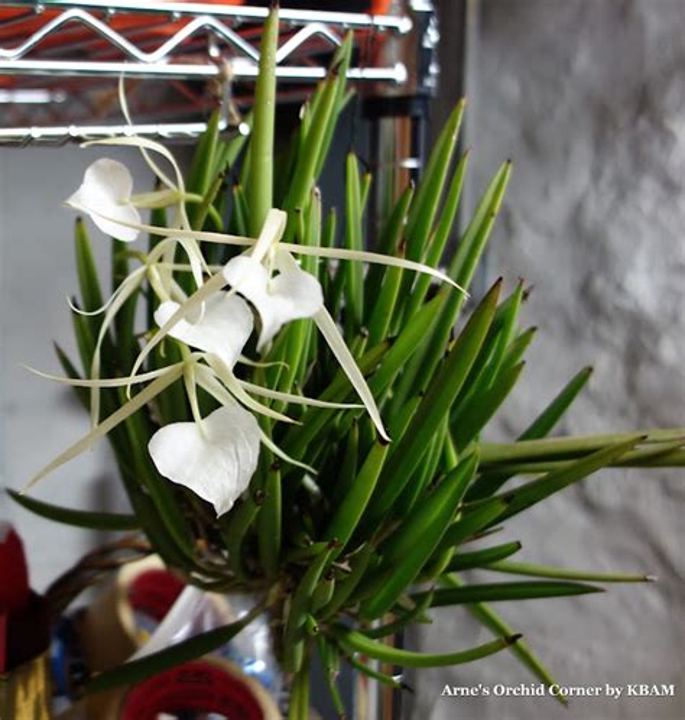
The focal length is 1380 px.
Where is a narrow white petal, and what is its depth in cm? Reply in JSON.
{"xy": [103, 380], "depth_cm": 52.8}
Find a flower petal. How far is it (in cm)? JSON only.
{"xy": [210, 454], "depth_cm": 50.8}
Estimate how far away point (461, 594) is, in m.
0.66
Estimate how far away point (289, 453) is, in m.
0.61
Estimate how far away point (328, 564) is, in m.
0.60
